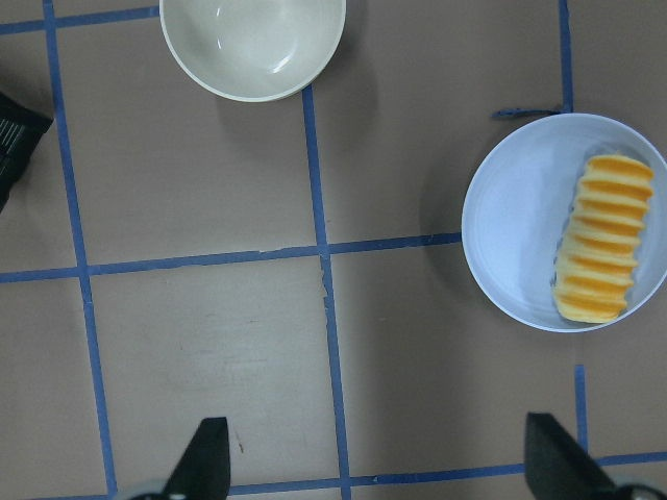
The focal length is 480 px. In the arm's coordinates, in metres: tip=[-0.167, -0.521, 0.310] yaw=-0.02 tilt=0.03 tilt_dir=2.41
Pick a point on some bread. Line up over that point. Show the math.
Bread: at (596, 263)
Spot straight below the gripper: (357, 282)
Gap right in the picture ≈ 0.215 m
Gap up in the picture ≈ 0.023 m
Picture right, in the arm's axes = (cos(yaw), sin(yaw)) = (cos(-0.02), sin(-0.02)) = (1.000, -0.020)
Picture up, in the arm's axes = (-sin(yaw), cos(yaw)) = (0.020, 1.000)
Move = gap right × picture right + gap up × picture up = 0.215 × (1.000, -0.020) + 0.023 × (0.020, 1.000) = (0.215, 0.019) m
New position = tip + move = (-0.167, -0.521) + (0.215, 0.019) = (0.048, -0.502) m
Length of the move = √(0.215² + 0.019²) = 0.216 m
Already lined up (within 0.02 m)? 0.216 ≥ 0.02, so no
